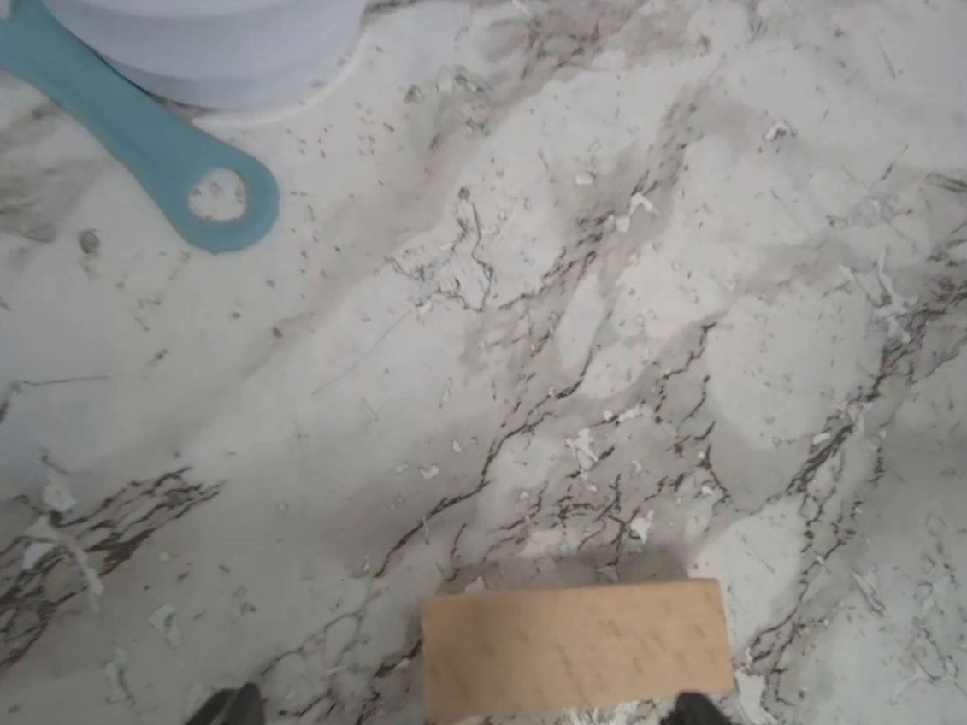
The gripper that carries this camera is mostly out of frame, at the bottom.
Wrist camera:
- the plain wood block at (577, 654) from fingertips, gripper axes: 29 mm to the right, 28 mm down, 34 mm forward
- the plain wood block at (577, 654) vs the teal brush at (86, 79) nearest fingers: plain wood block
